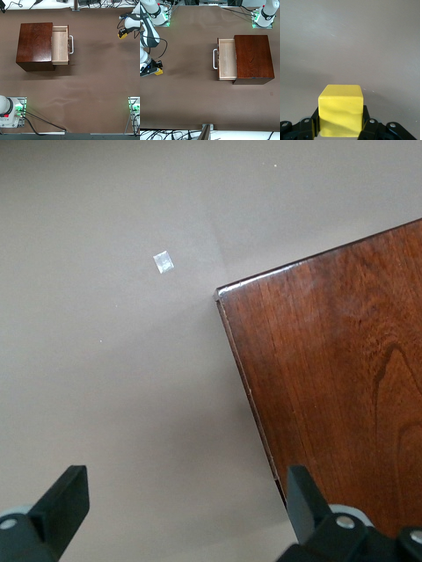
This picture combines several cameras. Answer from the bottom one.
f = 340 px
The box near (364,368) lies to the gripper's right.
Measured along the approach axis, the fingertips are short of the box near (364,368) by 19.6 centimeters.
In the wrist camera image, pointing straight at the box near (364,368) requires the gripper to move up.
